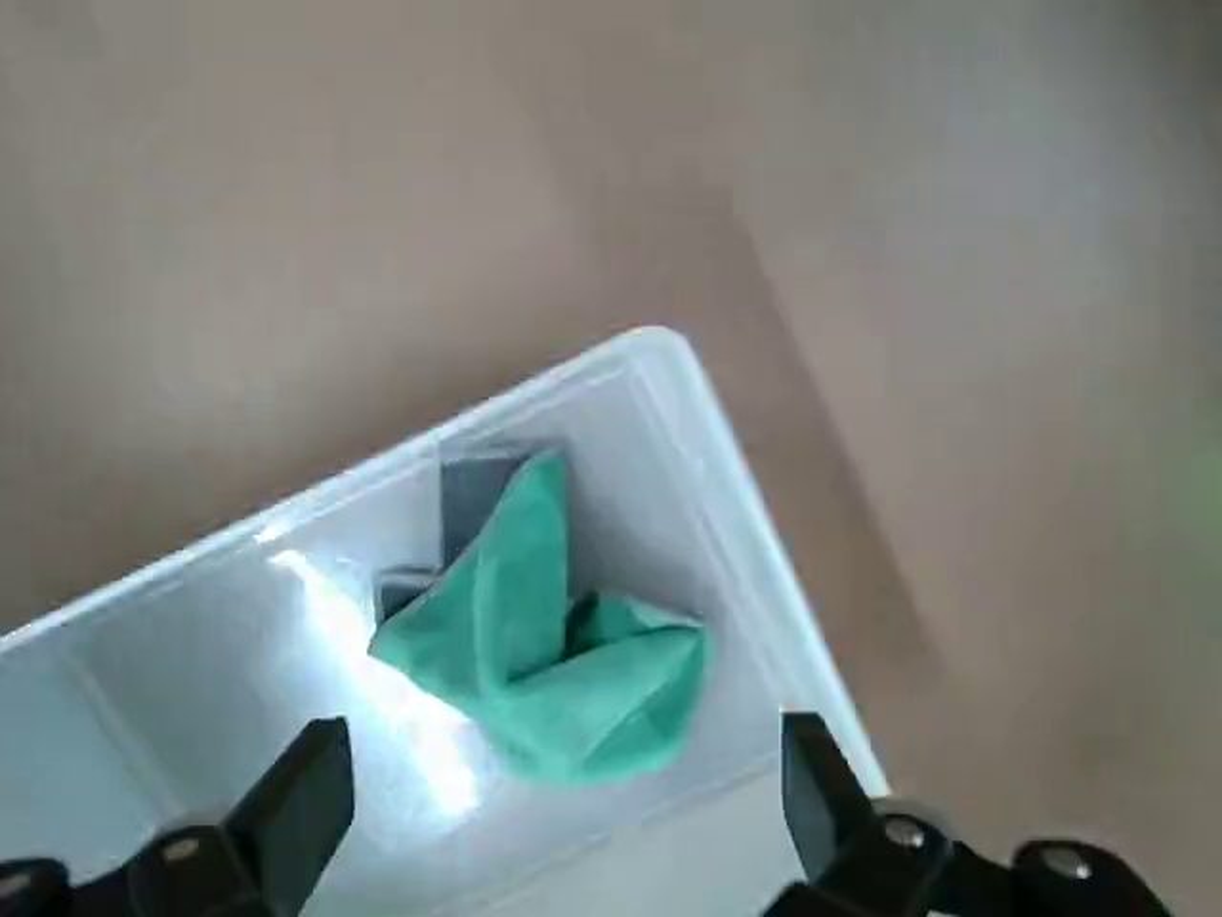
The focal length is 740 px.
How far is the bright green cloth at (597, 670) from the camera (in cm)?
32.3
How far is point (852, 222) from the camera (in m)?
0.326
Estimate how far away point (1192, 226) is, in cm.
34.0
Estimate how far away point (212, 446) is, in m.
0.318
